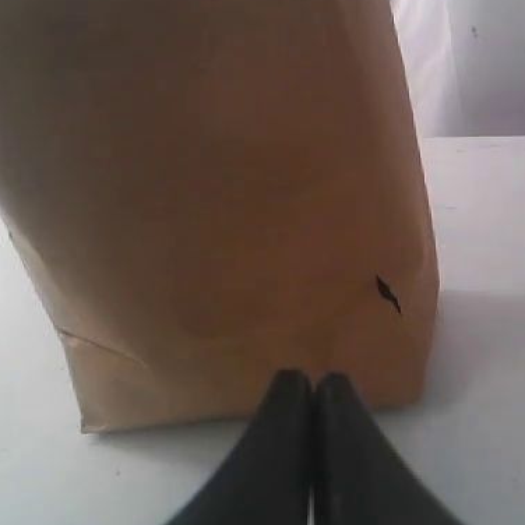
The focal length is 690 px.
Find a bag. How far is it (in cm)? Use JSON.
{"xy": [179, 109], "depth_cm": 29.9}
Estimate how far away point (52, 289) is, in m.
0.36
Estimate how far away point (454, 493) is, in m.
0.32
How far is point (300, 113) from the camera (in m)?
0.30
